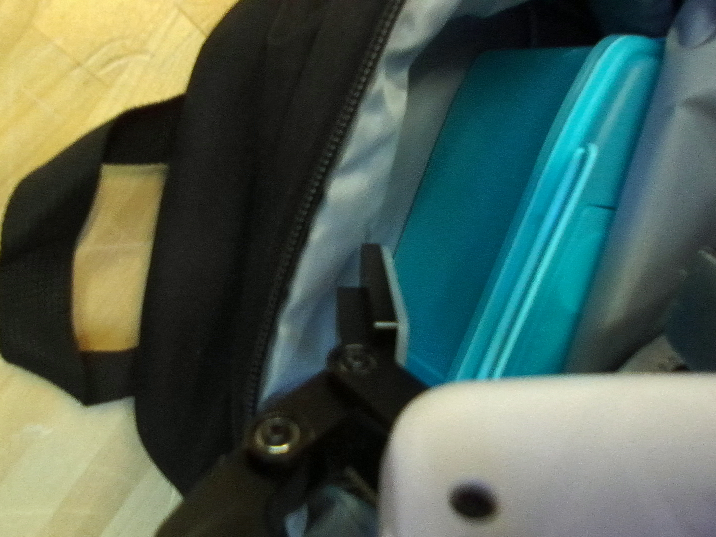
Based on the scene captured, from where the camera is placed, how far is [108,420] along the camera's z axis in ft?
0.71

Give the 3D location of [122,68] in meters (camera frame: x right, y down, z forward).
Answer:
(-0.081, -0.069, 0.174)

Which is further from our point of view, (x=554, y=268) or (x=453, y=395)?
(x=554, y=268)

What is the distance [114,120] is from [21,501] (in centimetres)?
16.0

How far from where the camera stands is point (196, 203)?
19.4cm

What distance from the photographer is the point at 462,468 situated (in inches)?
3.02

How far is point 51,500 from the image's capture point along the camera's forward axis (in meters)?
0.21

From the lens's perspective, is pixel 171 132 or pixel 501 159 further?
pixel 501 159

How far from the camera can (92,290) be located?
0.19 m

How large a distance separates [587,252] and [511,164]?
4.6 cm

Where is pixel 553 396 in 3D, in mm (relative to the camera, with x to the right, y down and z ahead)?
(32, 21, 90)

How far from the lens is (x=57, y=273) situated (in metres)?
0.18

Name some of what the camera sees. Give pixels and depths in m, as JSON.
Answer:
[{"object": "lunch box", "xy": [491, 208], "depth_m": 0.218}]

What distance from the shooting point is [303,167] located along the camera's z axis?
0.450ft

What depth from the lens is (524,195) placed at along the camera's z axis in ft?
0.66

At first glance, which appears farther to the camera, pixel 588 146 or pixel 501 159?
pixel 501 159

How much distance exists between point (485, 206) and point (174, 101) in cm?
13.0

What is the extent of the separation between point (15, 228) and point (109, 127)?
45 millimetres
